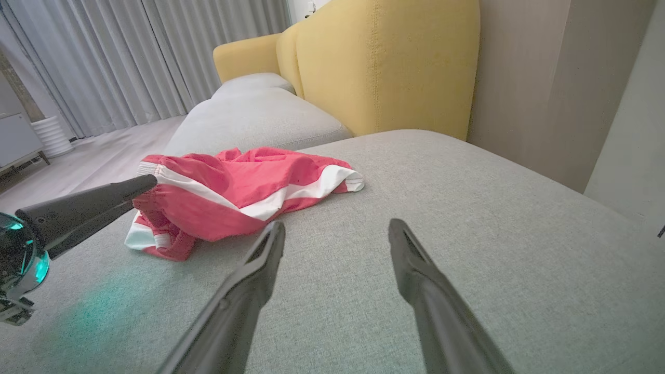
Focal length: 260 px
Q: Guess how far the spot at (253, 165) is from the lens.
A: approximately 33.8 cm
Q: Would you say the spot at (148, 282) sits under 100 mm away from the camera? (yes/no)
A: no
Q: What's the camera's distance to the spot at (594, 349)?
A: approximately 15.8 cm
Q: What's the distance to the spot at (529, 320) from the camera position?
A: approximately 17.7 cm
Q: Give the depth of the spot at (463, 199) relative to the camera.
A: approximately 29.2 cm
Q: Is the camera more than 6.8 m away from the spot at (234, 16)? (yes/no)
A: no
